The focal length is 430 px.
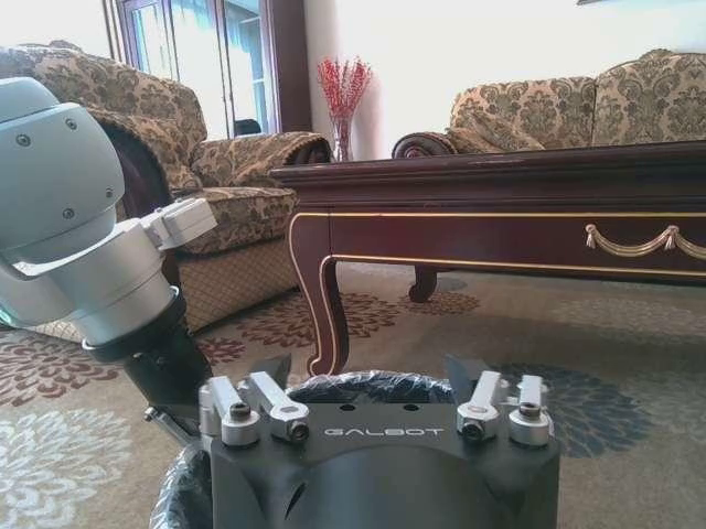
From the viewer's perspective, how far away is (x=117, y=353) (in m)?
0.276

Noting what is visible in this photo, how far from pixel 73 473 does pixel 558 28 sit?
9.462 feet

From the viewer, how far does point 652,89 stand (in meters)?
2.018

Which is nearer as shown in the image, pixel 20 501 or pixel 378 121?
pixel 20 501

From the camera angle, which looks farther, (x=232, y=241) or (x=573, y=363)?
(x=232, y=241)

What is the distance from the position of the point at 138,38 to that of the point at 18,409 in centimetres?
338.3

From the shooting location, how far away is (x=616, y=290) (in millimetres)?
1614

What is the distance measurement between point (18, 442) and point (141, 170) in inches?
25.40

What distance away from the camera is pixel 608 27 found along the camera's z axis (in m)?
2.279

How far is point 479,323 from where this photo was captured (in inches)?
53.24

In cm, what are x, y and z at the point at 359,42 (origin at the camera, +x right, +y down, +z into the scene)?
(8.3, -153.9, 293.3)

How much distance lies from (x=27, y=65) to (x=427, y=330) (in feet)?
5.001

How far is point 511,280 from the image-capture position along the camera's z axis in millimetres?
1833

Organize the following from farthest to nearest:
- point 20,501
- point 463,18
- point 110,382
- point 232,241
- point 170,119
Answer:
1. point 463,18
2. point 170,119
3. point 232,241
4. point 110,382
5. point 20,501

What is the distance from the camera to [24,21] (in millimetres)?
2970

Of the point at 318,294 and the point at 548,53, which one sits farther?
the point at 548,53

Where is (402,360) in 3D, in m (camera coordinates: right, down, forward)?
(0.143, 0.244, 1.117)

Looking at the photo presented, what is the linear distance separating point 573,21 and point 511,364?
7.256 feet

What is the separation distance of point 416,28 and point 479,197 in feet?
7.986

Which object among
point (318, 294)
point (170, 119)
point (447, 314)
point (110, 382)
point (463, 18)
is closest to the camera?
point (318, 294)

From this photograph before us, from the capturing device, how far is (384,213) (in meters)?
0.857

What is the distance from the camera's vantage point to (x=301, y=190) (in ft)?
3.036

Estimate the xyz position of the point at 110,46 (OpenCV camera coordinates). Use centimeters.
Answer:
(-189.6, -177.1, 343.1)
